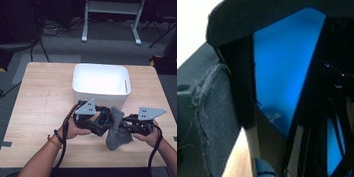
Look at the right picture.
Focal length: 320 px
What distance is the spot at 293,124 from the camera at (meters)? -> 0.091 meters
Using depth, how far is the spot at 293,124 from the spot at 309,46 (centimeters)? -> 2.3 centimeters
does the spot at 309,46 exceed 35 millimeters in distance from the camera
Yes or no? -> Yes
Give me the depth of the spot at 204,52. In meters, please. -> 0.093 meters
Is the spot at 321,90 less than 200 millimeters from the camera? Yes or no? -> Yes
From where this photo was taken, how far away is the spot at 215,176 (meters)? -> 0.087 meters
